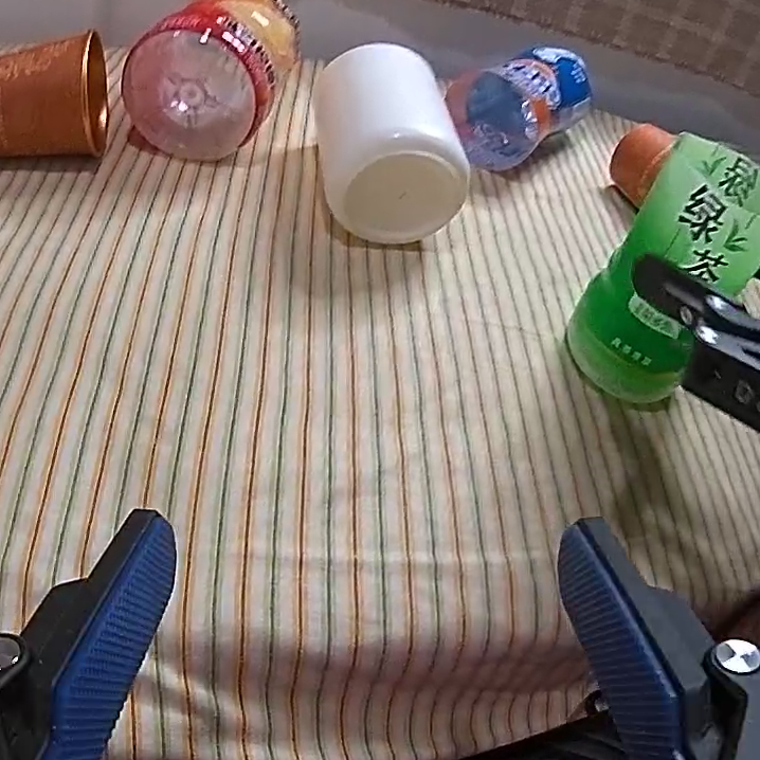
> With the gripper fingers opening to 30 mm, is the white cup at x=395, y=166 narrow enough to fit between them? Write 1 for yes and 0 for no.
0
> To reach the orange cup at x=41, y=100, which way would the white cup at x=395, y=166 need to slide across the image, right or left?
left
